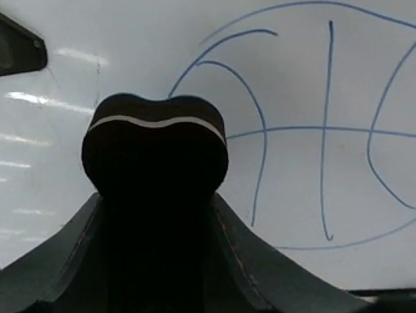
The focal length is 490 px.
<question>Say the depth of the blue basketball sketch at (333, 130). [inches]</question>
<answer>9.1 in</answer>
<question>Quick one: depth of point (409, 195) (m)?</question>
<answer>0.256 m</answer>
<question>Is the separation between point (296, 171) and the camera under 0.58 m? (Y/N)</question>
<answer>Y</answer>
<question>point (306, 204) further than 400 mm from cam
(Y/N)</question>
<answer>N</answer>
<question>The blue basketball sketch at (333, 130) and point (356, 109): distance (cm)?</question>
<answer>1.4 cm</answer>
